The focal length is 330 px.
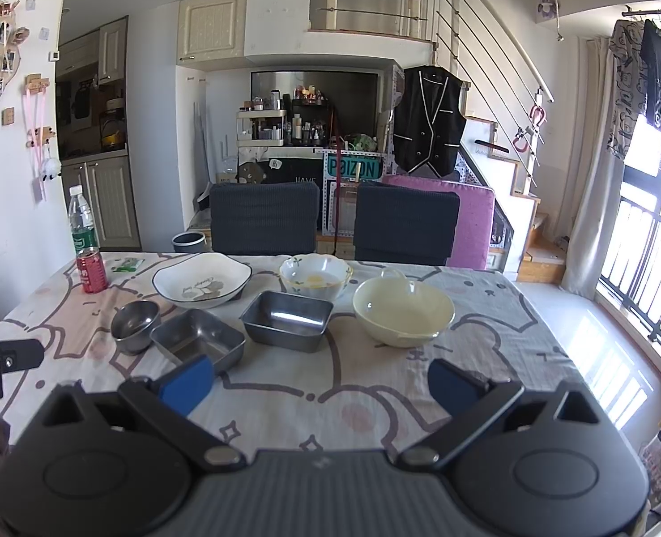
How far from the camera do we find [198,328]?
527mm

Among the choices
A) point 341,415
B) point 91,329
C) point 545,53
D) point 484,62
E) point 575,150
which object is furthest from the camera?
point 575,150

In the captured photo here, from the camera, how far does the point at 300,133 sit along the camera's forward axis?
2139mm

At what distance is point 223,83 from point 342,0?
1159 millimetres

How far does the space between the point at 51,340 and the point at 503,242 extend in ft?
8.779

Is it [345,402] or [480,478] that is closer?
[480,478]

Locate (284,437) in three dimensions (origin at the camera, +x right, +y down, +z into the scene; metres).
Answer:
(-0.055, 0.205, 0.366)

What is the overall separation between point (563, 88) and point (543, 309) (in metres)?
1.998

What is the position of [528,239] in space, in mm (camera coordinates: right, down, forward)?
(1577, -244, 2311)

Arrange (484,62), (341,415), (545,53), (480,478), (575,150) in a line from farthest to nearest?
(575,150) → (545,53) → (484,62) → (341,415) → (480,478)

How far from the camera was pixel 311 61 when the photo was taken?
6.567ft

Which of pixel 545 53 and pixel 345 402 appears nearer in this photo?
pixel 345 402

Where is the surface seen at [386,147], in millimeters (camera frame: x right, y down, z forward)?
(372, -797, 2073)

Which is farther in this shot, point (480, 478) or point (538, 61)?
point (538, 61)

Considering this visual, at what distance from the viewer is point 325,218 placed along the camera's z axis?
91.17 inches

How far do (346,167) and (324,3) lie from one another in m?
1.158

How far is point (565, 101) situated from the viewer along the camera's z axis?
2.164m

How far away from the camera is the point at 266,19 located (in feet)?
5.397

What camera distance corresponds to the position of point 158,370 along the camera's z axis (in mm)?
442

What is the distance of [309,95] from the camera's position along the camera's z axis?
6.610ft

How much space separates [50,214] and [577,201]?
12.072 ft

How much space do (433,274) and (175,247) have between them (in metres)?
1.900

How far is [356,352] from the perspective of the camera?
51.8cm
